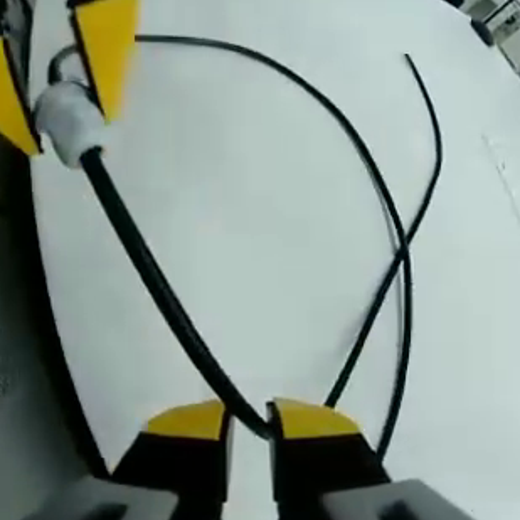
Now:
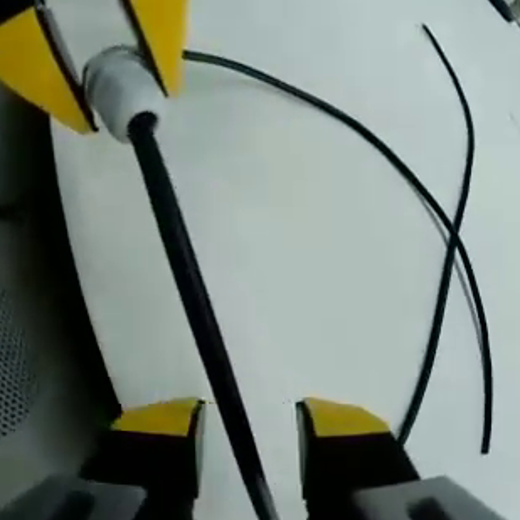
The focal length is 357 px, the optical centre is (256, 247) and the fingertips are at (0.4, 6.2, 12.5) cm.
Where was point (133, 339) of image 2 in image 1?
[96, 344]
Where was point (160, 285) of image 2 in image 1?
[126, 298]
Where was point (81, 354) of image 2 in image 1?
[47, 355]
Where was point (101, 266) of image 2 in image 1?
[66, 276]
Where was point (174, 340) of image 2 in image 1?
[134, 350]
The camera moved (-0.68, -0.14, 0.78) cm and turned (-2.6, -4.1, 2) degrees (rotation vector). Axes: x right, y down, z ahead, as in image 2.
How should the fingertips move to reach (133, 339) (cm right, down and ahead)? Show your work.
In image 1: (96, 344)
Lens distortion: too large to triangulate
Depth ≈ 16.7 cm
Right of the camera ≈ -6.2 cm
Down from the camera ≈ 4.6 cm
Offset = (right, down, depth) − fingertips = (-6.2, 4.6, 16.7) − (0.4, 6.2, 12.5) = (-6.6, -1.6, 4.2) cm
If I closed now, would that point be between the fingertips? no
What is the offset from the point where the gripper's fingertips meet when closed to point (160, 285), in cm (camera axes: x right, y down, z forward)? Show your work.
In image 1: (126, 298)
Lens distortion: small
Corrected for the turn = (126, 298) rotated by (2.6, 4.1, -2) degrees = (156, 285)
Parallax in x = 156 − 160 = -4 px, too small to triangulate
Depth ≈ 17.9 cm
Right of the camera ≈ -5.0 cm
Down from the camera ≈ 2.0 cm
Offset = (right, down, depth) − fingertips = (-5.0, 2.0, 17.9) − (0.4, 6.2, 12.5) = (-5.4, -4.2, 5.4) cm
If I closed now, would that point be between the fingertips? no
